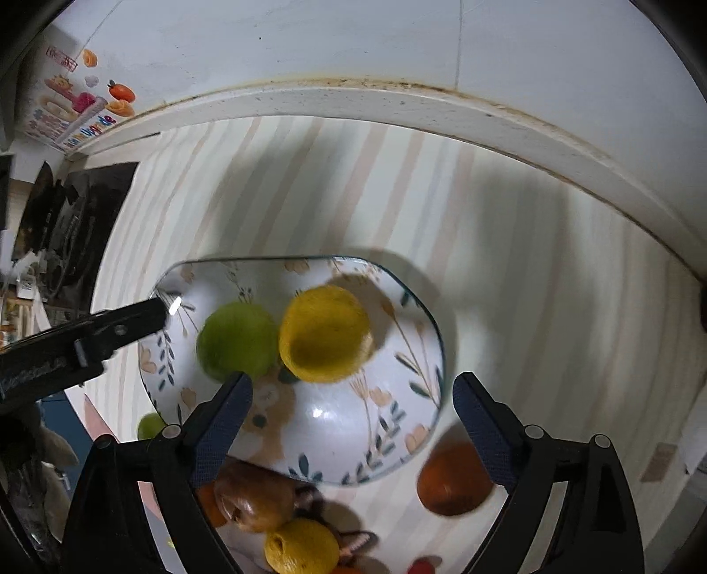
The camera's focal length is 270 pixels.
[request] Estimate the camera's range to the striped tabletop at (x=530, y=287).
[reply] ~0.174 m.
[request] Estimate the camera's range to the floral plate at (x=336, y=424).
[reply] ~0.184 m.
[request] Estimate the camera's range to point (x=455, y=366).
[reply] ~0.180 m.
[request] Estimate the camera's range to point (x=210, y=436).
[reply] ~0.070 m.
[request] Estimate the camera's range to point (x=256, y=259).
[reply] ~0.193 m.
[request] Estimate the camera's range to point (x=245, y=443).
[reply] ~0.186 m.
